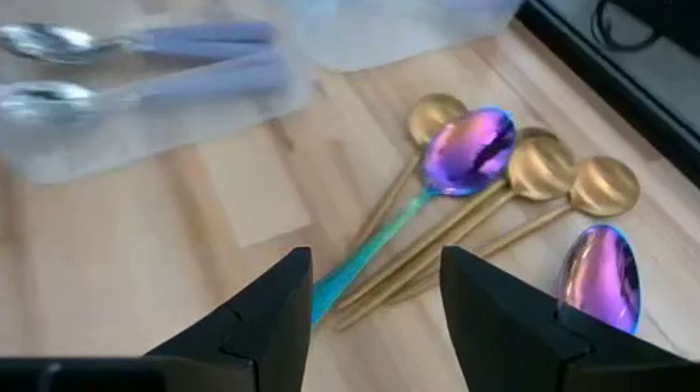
Which side of the image, right or left, is nearer to the gold spoon @ (541, 176)?
A: right B: left

A

As a diptych made by cutting this image in two, which panel omits the gold spoon @ (541, 176), left or right?
A: left B: right

A

Which side of the image centre has room free of the iridescent purple spoon @ (600, 289), right or left?
A: right B: left

B

